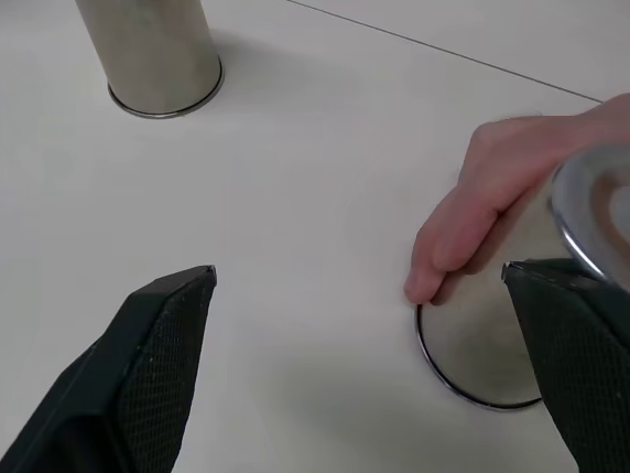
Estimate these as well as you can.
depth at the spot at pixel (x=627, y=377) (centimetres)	6
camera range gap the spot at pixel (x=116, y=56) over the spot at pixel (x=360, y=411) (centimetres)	5
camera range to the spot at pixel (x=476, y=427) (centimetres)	16
